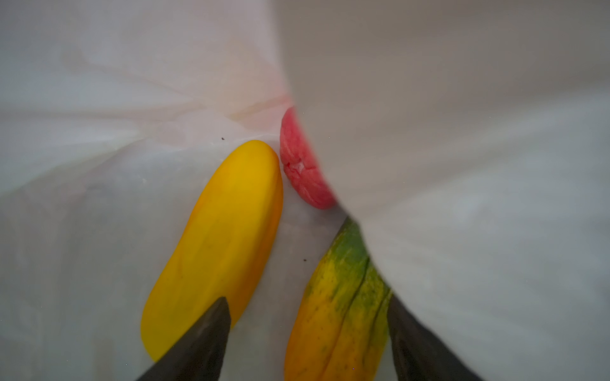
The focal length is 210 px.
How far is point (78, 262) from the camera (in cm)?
15.1
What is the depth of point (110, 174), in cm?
18.3
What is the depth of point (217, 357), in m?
0.09
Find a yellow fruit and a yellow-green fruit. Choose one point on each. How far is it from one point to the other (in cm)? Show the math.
Yellow fruit: pixel (224, 237), depth ≈ 12.2 cm
Yellow-green fruit: pixel (343, 313), depth ≈ 11.7 cm
Difference across the image ≈ 7.7 cm
Depth difference = 12.2 − 11.7 = 0.5 cm
Total distance = √(difference across the image² + depth difference²) = √(7.7² + 0.5²) = 7.7 cm
